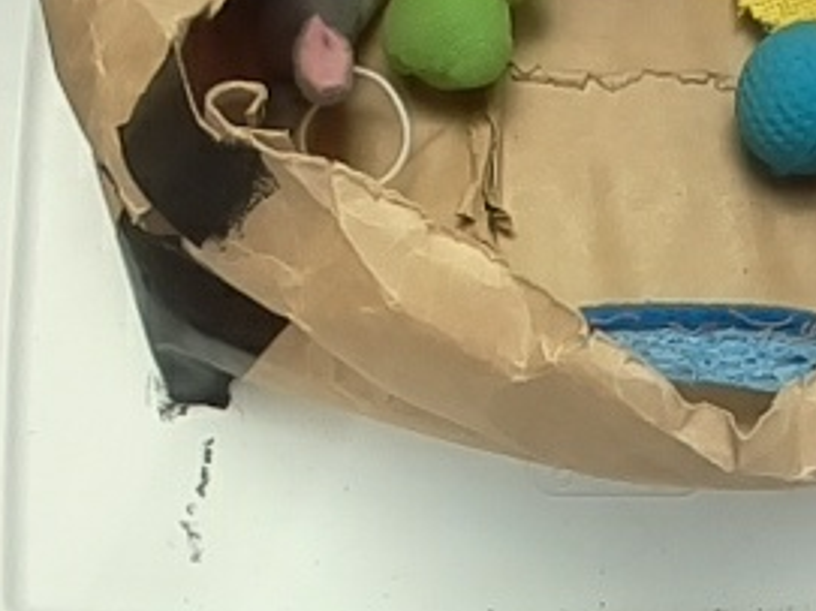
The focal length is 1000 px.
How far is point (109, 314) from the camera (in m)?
0.297
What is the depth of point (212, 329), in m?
0.240
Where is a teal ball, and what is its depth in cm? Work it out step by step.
Position in the image: (811, 94)
Endpoints: (811, 22), (811, 176)
Size in pixels = 176 − 22 = 154 px
Real size ≈ 3.9 cm
Distance = focal length × real size / size in pixels = 1000 × 3.9 / 154 = 25.3 cm
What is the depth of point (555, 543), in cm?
28.6
